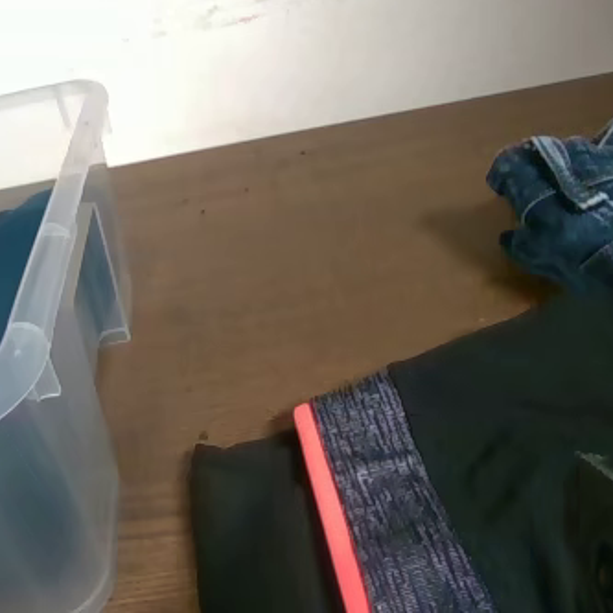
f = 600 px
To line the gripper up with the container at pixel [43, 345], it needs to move 5 centimeters to the left.
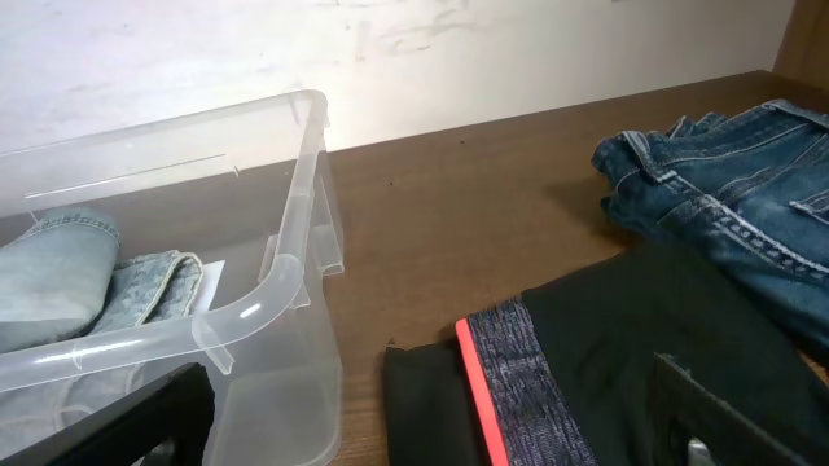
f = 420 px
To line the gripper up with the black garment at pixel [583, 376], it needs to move 9 centimeters to the right.
